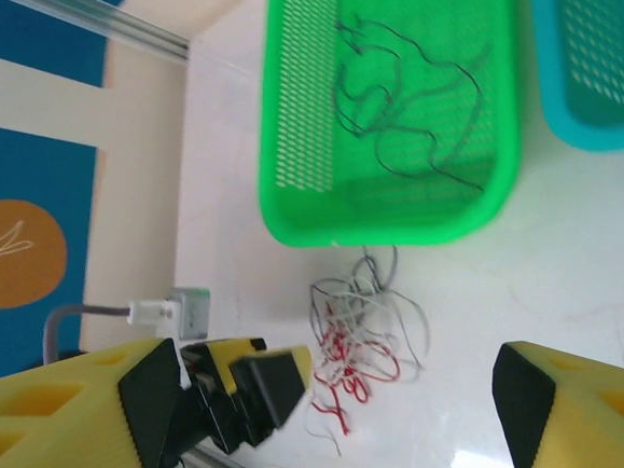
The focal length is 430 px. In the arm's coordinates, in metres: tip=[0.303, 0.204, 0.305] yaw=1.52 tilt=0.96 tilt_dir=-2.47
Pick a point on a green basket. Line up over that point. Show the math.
Green basket: pixel (390, 138)
Spot straight below the gripper: (610, 315)
Gap right in the image: about -0.180 m
Gap up in the image: about 0.175 m
Image right, in the arm's axes = (cos(yaw), sin(yaw)) = (cos(1.52), sin(1.52)) = (0.051, 0.999)
Image up, in the arm's axes = (-sin(yaw), cos(yaw)) = (-0.999, 0.051)
Move = gap right * image right + gap up * image up = -0.180 * (0.051, 0.999) + 0.175 * (-0.999, 0.051) = (-0.184, -0.171) m
Target = tip + move = (0.303, 0.204) + (-0.184, -0.171) = (0.119, 0.033) m
Distance to move = sqrt((-0.184)^2 + (-0.171)^2) = 0.251 m
Lined up already (within 0.02 m)? 0.251 >= 0.02, so no
